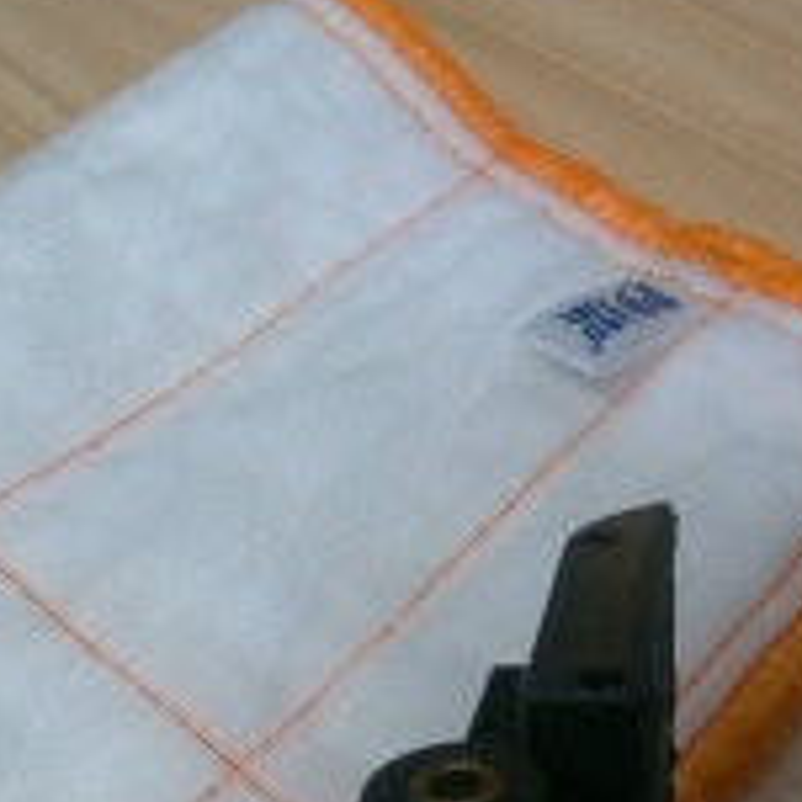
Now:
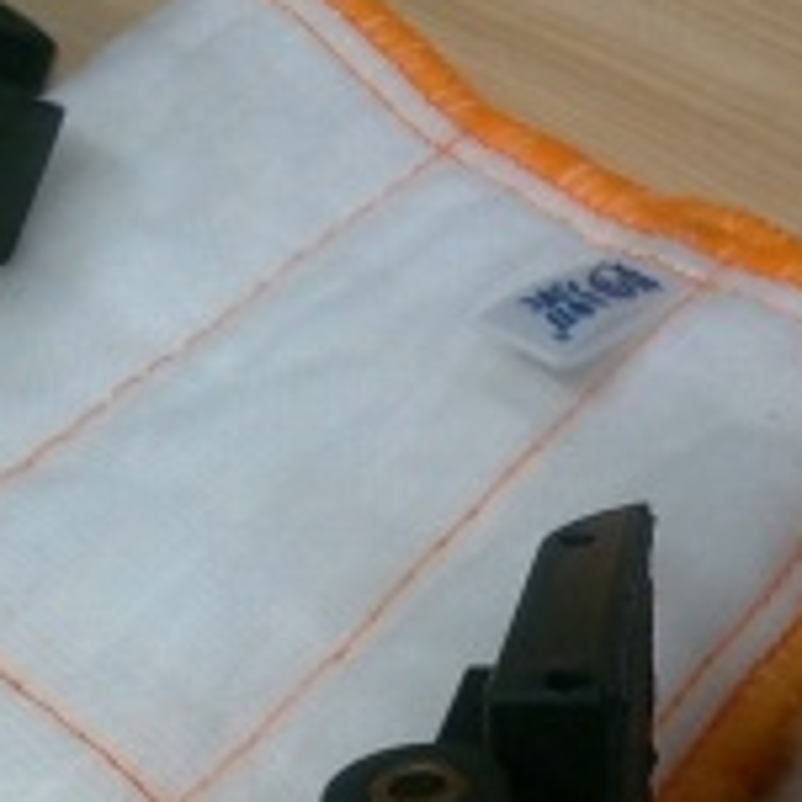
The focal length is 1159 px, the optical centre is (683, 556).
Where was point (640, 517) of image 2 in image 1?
[662, 517]
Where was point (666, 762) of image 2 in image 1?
[685, 733]
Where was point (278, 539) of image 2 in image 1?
[332, 523]
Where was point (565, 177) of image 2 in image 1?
[591, 201]
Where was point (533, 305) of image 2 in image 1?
[569, 320]
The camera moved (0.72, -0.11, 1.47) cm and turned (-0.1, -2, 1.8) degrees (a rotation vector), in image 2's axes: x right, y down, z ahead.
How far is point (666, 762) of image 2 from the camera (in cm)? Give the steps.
In image 1: (685, 733)
Lens distortion: small
Without the rotation = (685, 733) rotated by (0.1, 2, -1.8) degrees = (731, 730)
Disparity in x = 731 - 666 = 65 px
Pixels from centre = 731 - 683 = 48 px
Depth = (focal length × move right - pixels from centre × move ahead) / disparity = (1159 × 0.72 - 48 × 1.47) / 65 = (834.48 - 70.56) / 65 = 763.92 / 65 = 11.8 cm
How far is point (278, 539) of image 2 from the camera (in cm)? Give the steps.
In image 1: (332, 523)
Lens distortion: small
Without the rotation = (332, 523) rotated by (0.1, 2, -1.8) degrees = (375, 532)
Disparity in x = 375 - 278 = 97 px
Pixels from centre = 375 - 683 = -308 px
Depth = (focal length × move right - pixels from centre × move ahead) / disparity = (1159 × 0.72 - (-308) × 1.47) / 97 = (834.48 - (-452.76)) / 97 = 1287.24 / 97 = 13.3 cm
